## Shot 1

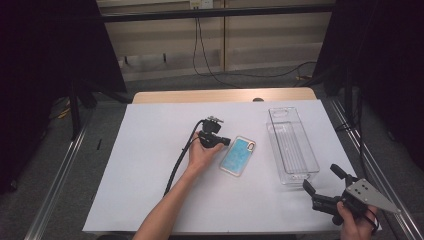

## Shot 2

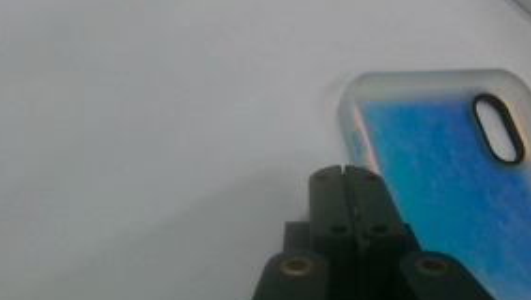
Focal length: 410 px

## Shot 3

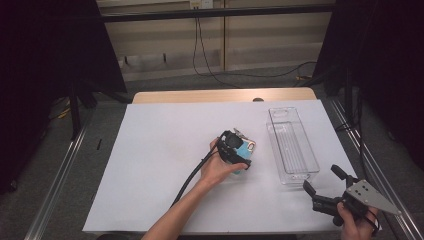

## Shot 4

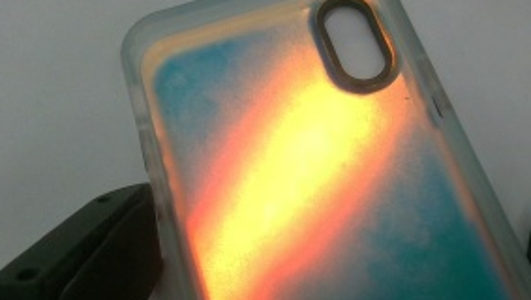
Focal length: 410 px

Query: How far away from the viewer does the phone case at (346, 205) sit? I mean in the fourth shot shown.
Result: 0.099m
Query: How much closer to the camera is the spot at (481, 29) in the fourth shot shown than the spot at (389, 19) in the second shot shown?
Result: 0.045m
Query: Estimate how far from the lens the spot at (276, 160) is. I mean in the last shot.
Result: 0.104m
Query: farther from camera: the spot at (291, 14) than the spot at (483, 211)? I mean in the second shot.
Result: yes
